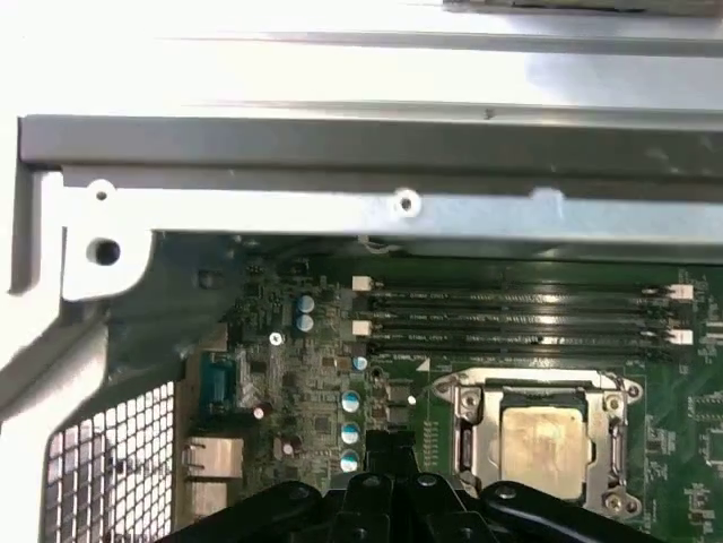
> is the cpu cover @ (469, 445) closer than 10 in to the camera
yes
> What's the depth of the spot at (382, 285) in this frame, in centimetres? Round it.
Close to 22 cm.
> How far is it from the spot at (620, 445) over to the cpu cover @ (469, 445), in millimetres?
Close to 72 mm.
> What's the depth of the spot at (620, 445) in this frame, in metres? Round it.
0.21 m from the camera.
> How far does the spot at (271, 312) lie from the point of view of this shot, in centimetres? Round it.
I'd say 22 cm.
